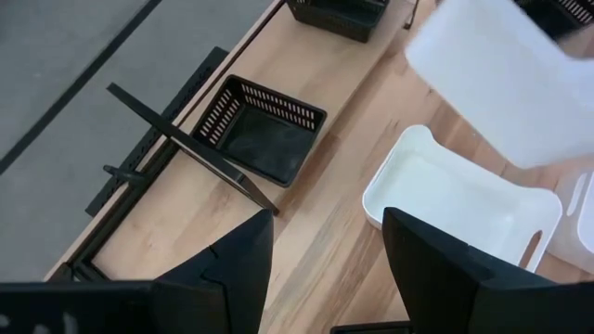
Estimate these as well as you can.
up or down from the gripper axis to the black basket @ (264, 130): down
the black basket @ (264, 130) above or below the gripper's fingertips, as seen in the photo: above
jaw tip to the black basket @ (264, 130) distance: 363 mm
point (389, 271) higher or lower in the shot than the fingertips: lower
